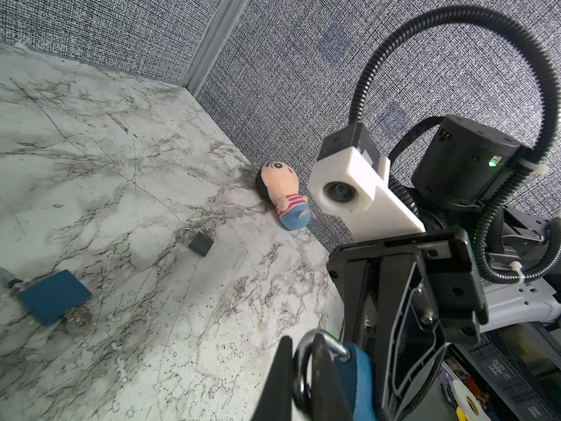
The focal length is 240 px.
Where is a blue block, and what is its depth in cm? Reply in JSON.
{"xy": [49, 299], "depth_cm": 21.3}
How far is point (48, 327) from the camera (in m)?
0.21
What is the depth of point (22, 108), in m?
0.32
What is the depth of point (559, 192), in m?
0.55
